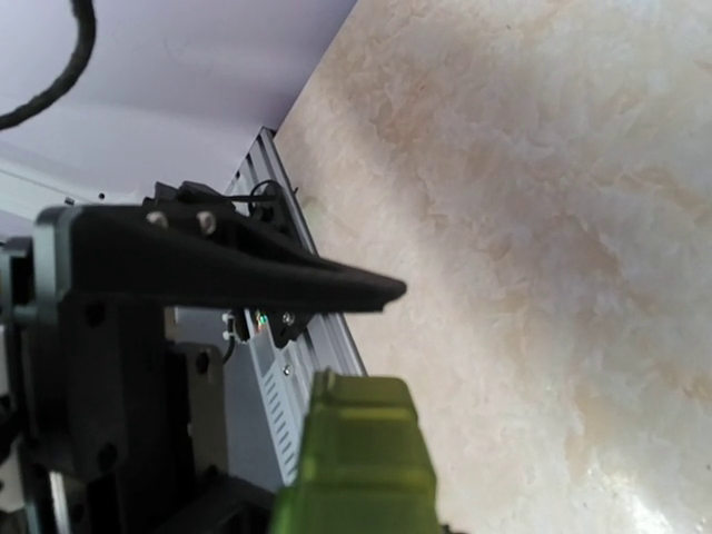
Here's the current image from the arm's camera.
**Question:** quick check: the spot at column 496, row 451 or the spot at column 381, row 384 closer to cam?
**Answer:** the spot at column 381, row 384

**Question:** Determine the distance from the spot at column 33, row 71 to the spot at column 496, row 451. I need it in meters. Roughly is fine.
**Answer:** around 0.61m

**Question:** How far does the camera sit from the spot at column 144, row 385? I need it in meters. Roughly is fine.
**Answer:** around 0.16m

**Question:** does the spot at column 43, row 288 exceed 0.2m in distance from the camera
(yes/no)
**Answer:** no

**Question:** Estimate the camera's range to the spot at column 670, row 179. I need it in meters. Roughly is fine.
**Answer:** around 0.26m

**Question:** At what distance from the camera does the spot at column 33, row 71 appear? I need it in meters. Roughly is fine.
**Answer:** around 0.57m

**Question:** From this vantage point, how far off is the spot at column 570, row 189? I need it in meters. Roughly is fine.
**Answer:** around 0.31m

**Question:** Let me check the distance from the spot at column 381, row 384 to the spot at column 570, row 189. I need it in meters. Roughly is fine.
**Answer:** around 0.23m

